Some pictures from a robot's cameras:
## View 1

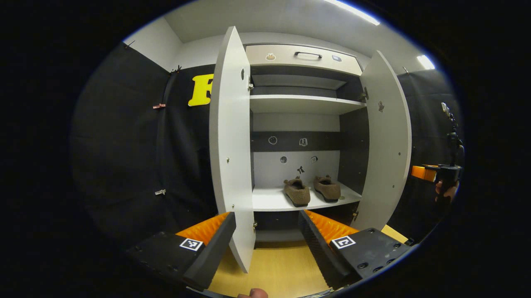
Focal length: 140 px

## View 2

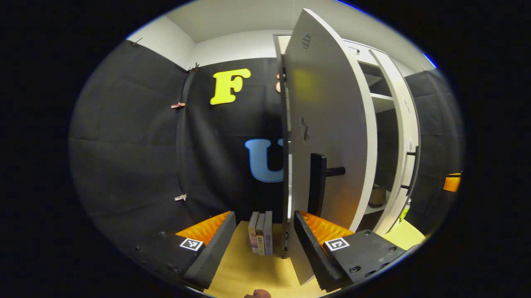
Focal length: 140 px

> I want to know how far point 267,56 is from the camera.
32.8 in
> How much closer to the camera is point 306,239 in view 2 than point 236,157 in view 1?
7.6 in
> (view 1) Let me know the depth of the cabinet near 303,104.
19.7 in
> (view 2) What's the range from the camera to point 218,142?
34.0 in
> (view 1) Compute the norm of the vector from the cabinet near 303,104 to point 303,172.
16.4 in
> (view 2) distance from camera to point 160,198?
21.8 in
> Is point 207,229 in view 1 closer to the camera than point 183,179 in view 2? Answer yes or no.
yes
